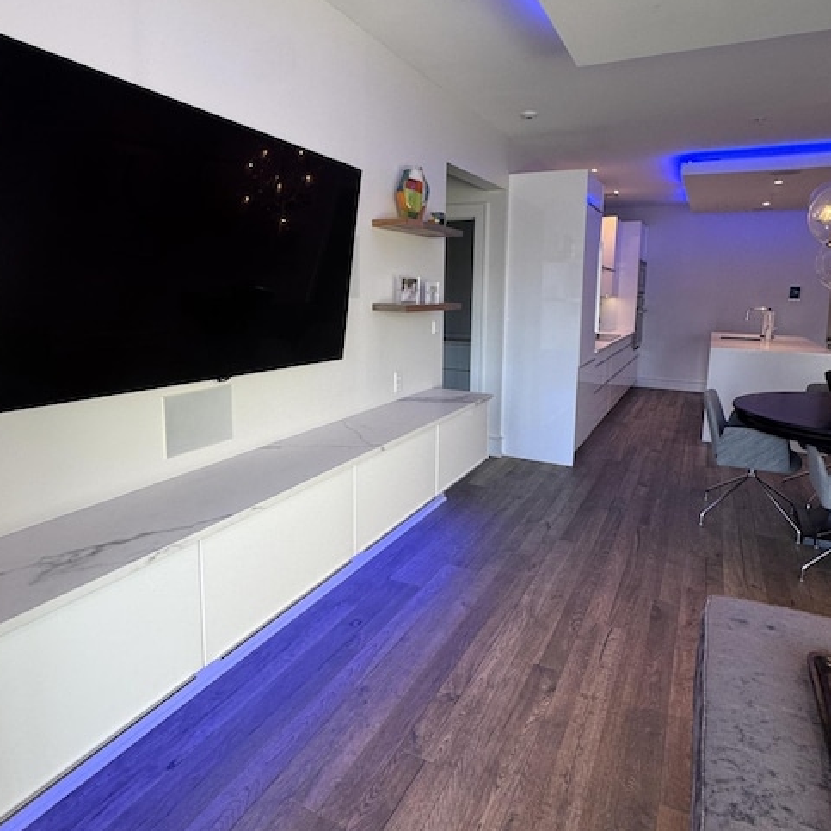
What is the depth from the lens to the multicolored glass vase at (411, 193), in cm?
319.7
